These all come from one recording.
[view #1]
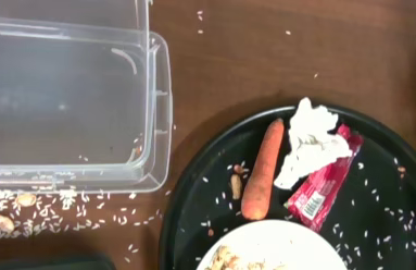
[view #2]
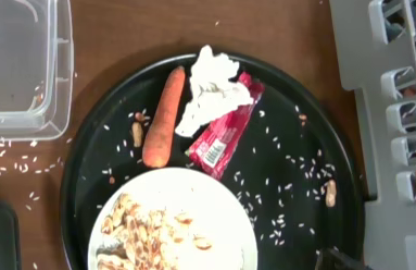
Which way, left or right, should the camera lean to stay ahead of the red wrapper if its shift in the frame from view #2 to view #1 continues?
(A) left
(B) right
B
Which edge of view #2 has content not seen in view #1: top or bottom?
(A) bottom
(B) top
A
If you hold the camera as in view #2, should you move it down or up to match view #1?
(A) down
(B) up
B
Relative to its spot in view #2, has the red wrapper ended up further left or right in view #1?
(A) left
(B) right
B
